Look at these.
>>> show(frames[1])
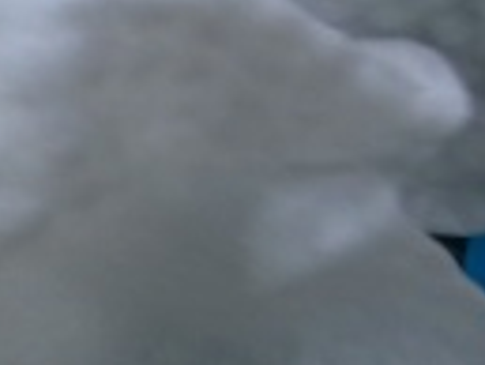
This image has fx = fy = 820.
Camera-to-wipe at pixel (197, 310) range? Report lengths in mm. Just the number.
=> 58
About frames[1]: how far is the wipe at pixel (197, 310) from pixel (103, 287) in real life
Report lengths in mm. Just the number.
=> 7
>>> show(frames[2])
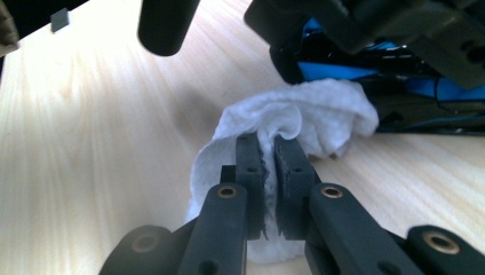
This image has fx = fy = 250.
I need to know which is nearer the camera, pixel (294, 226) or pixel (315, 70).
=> pixel (294, 226)
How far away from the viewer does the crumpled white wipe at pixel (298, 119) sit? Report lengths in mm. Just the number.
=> 85
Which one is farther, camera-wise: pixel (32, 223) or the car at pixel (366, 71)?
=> pixel (32, 223)
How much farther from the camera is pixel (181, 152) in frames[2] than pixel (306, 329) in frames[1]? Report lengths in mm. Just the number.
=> 83
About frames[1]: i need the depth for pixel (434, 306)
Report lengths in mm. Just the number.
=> 58
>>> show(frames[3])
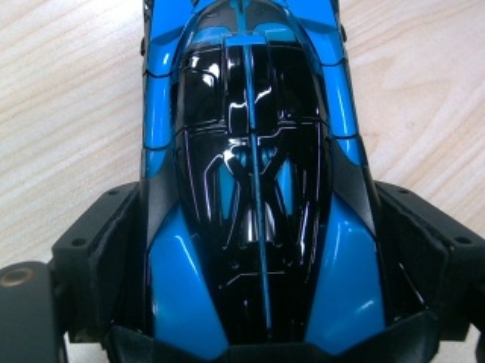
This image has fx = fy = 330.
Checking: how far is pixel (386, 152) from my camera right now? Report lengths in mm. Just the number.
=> 125
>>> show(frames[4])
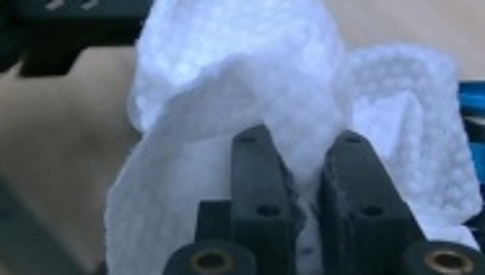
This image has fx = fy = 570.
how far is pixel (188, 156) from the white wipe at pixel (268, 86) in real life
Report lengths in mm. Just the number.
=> 19
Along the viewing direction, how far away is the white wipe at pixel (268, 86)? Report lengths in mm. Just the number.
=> 90
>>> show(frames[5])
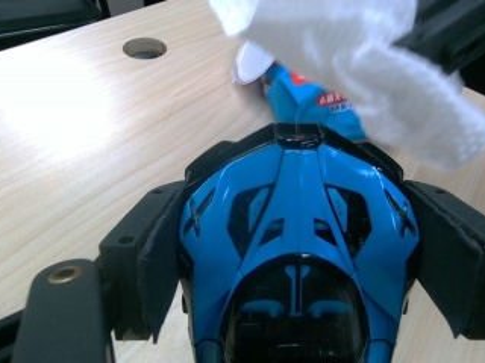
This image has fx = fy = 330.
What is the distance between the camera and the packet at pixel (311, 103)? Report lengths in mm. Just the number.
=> 277
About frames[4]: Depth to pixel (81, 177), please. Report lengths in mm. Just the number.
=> 203
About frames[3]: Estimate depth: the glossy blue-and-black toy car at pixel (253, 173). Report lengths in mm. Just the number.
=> 74
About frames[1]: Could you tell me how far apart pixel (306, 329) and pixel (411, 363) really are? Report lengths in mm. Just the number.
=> 8
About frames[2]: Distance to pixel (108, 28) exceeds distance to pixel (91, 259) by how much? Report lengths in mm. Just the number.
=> 130
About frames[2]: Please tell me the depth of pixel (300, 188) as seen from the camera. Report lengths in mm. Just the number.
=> 65
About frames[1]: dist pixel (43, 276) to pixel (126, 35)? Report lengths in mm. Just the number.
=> 18
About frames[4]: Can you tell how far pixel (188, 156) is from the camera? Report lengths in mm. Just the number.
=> 96
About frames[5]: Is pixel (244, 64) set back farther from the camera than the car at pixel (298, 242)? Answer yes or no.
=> Yes.
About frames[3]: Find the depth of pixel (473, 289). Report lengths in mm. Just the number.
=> 68
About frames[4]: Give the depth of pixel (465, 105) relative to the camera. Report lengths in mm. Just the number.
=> 156
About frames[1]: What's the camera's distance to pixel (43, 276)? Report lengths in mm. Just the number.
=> 58
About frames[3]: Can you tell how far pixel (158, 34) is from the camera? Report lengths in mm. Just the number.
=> 89
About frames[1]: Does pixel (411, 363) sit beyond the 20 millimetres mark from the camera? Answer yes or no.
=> Yes.
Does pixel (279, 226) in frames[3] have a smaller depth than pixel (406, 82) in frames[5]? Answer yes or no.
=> Yes.
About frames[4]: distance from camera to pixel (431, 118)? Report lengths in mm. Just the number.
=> 118
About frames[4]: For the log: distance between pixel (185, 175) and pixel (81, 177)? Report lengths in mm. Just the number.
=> 116
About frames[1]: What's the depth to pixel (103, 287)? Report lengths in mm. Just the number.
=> 58
